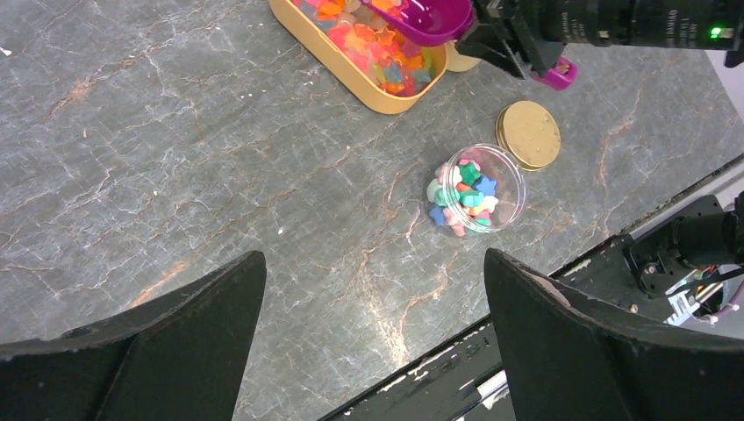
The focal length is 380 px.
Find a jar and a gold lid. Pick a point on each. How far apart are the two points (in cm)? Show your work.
Jar: at (484, 155), depth ≈ 37.2 cm
Gold lid: at (528, 133), depth ≈ 43.9 cm
Offset across the image ≈ 7.9 cm
Depth offset = 43.9 − 37.2 = 6.7 cm
Straight-line distance = √(offset across the image² + depth offset²) = √(7.9² + 6.7²) = 10.4 cm
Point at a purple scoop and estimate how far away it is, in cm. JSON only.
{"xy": [435, 21], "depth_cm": 35.2}
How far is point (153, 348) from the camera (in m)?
0.075
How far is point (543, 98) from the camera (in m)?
0.471
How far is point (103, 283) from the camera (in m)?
0.289
